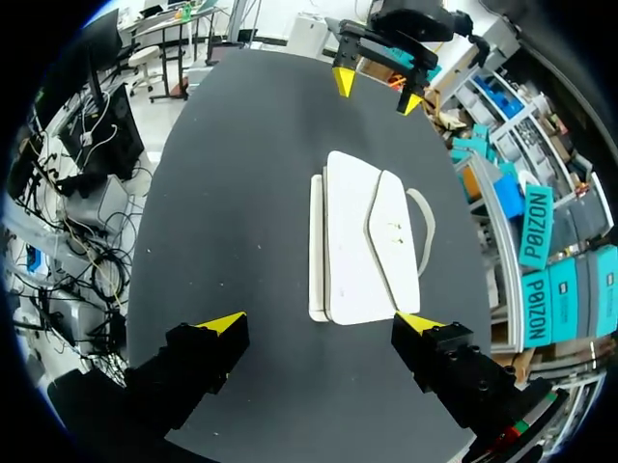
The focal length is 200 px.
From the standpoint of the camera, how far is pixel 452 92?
2.161 meters

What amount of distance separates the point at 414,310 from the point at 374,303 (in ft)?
0.210

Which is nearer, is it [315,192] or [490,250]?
[315,192]

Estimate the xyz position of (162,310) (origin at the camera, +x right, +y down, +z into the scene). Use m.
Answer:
(-0.173, 0.078, 0.166)

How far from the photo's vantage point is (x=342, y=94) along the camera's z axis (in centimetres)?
20.0

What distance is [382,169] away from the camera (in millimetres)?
356

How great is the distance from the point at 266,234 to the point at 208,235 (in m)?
0.072

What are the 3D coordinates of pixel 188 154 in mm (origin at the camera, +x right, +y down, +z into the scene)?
(-189, -122, 232)

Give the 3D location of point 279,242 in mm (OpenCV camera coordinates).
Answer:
(-48, 4, 241)

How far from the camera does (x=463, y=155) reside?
64.77 inches

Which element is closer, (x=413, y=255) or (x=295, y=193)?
(x=413, y=255)

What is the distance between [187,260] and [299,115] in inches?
12.29

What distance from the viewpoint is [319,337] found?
220mm

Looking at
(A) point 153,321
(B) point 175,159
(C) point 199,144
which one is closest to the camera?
(A) point 153,321

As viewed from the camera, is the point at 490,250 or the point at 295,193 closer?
the point at 295,193

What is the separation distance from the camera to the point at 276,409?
171 mm

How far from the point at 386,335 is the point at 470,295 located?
258 millimetres

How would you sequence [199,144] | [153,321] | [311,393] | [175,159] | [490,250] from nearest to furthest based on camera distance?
[153,321] → [311,393] → [175,159] → [199,144] → [490,250]

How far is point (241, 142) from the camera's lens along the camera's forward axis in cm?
26.9

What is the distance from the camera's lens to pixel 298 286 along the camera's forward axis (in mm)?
232

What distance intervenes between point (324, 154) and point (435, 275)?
0.934 ft

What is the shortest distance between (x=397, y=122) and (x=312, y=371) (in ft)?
1.881

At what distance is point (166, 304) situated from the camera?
0.557 feet
